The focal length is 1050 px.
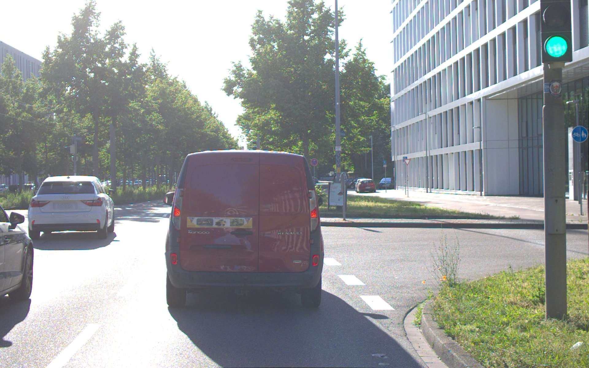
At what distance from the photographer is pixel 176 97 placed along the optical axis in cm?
7440

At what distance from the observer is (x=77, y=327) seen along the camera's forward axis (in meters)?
10.4

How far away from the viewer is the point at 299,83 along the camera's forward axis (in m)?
52.9

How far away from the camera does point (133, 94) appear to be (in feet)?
178

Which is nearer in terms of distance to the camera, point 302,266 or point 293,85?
point 302,266

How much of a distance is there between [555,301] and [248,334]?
344 cm

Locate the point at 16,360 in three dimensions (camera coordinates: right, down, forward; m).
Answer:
(-2.24, 1.45, 8.52)

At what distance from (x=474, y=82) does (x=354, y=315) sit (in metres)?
65.5

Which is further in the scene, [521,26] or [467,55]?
[467,55]

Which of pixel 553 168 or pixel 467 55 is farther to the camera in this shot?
pixel 467 55

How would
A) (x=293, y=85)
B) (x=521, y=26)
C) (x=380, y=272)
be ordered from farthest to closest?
1. (x=521, y=26)
2. (x=293, y=85)
3. (x=380, y=272)

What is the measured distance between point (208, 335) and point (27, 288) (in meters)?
2.91

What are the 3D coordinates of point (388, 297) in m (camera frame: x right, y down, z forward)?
(1.20, 1.46, 13.21)

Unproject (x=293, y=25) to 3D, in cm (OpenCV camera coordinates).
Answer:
(5, -785, 5366)

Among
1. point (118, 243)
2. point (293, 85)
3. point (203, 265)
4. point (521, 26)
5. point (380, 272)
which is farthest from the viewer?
point (521, 26)

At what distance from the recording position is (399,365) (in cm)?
834

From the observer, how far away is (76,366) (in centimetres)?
825

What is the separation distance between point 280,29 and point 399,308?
42.8 meters

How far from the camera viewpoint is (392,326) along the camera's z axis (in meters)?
10.7

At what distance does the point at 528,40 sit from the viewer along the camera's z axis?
59299 mm

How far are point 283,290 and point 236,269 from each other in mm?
533

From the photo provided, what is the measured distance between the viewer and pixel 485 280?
14259 millimetres

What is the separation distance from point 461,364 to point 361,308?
4.16 m
